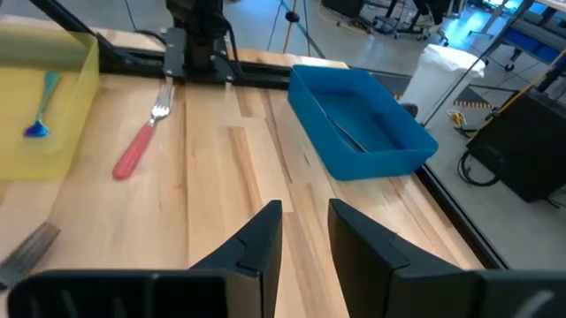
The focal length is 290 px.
[request] Viewing this photo on a small screen that starts at the top and scrolls down, which of the dark grey metal fork at [20, 261] or the red-handled fork at [126, 163] comes into view first? Return JSON.
[reply] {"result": "the red-handled fork"}
[request] Does moving the dark grey metal fork at [20, 261] leftward, as the camera sees it, eat into the gap between it and the red-handled fork at [126, 163]? Return JSON.
[reply] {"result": "no"}
[request] Should a person facing the camera turn left to look at the dark grey metal fork at [20, 261]? Return JSON.
[reply] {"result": "no"}
[request] Would nudging the red-handled fork at [126, 163] a little to the left in the camera's view make the gap between the red-handled fork at [126, 163] and the gripper larger or smaller? Return JSON.
[reply] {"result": "larger"}
